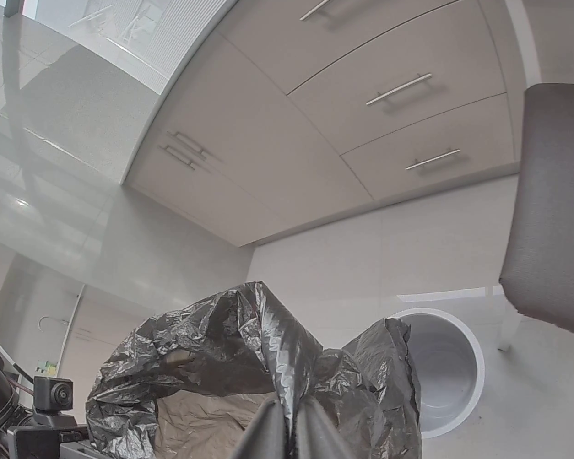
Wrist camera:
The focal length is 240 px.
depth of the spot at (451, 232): 0.649 metres.
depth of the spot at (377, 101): 0.503 metres.
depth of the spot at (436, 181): 0.649 metres.
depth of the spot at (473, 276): 0.538 metres.
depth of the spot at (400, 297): 0.658 metres.
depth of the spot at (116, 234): 0.855 metres.
